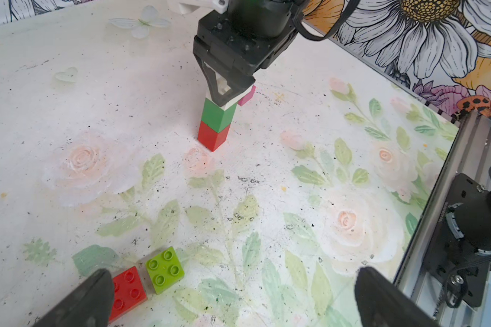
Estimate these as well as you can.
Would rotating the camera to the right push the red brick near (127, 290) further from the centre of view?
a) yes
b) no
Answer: a)
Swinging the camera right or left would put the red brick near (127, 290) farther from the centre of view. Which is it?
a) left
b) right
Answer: b)
